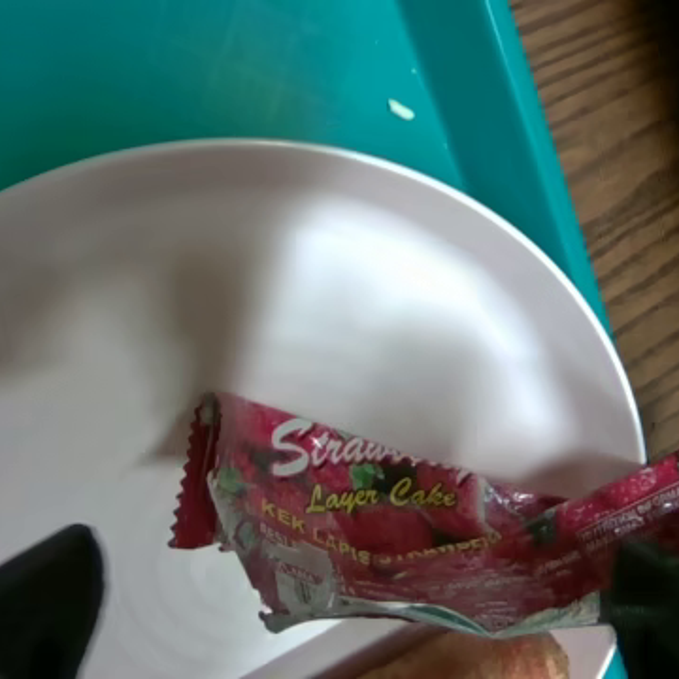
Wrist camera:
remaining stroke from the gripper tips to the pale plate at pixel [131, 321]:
5 centimeters
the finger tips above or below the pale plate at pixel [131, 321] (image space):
below
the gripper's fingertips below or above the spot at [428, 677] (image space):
above
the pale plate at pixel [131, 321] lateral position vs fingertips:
left by 5 centimeters
